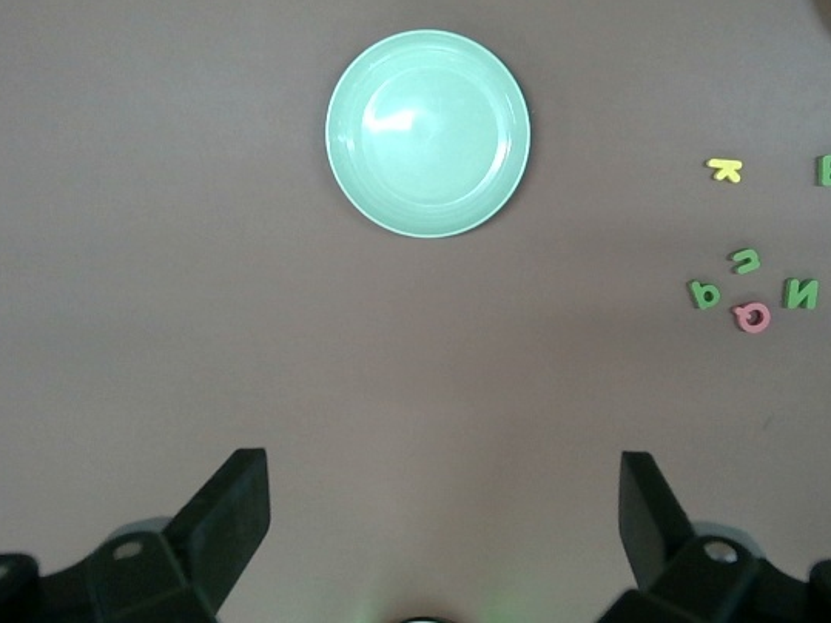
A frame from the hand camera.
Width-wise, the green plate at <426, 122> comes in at 19.9 centimeters.
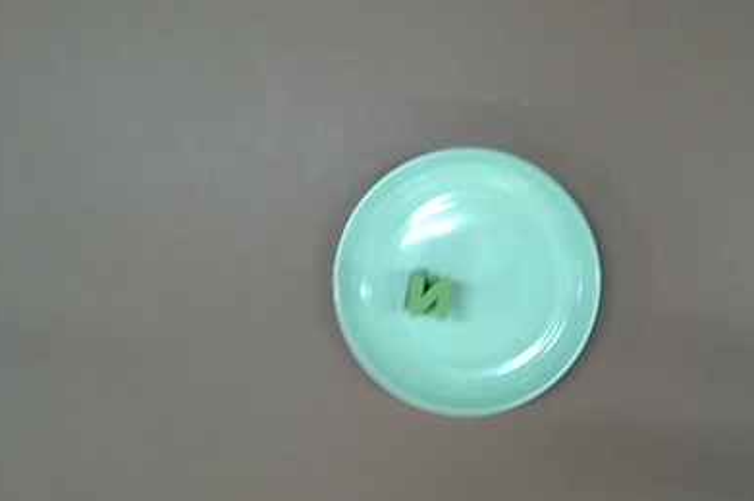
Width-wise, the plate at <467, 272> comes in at 20.0 centimeters.
